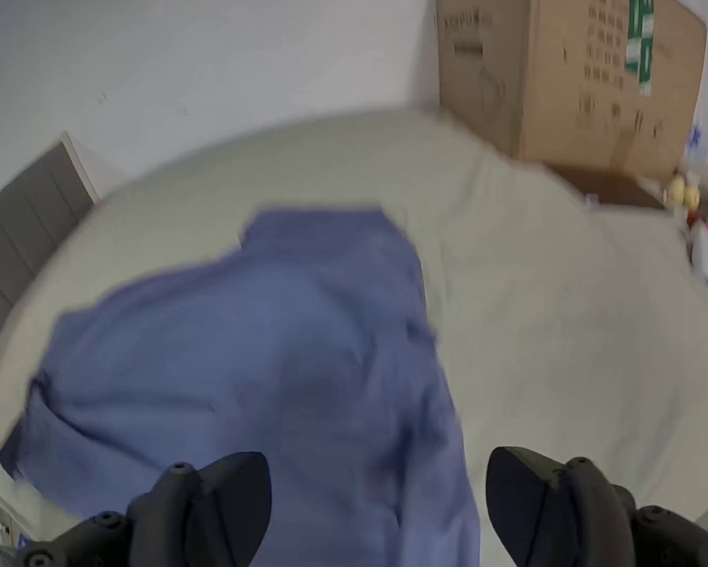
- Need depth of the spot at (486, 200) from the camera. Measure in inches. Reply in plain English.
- The z-distance from the camera to the spot at (486, 200) is 15.3 inches.
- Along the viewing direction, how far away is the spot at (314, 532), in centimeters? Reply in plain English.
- The estimated depth of the spot at (314, 532) from the camera is 14.7 centimeters.
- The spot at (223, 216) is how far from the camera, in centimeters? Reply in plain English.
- The z-distance from the camera to the spot at (223, 216) is 46.6 centimeters.
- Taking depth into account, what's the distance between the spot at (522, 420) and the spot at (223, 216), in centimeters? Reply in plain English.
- Between the spot at (522, 420) and the spot at (223, 216), the distance is 49.4 centimeters.
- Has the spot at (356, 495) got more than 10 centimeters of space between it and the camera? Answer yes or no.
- yes
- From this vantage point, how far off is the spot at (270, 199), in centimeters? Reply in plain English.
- The distance between the lens and the spot at (270, 199) is 47.5 centimeters.
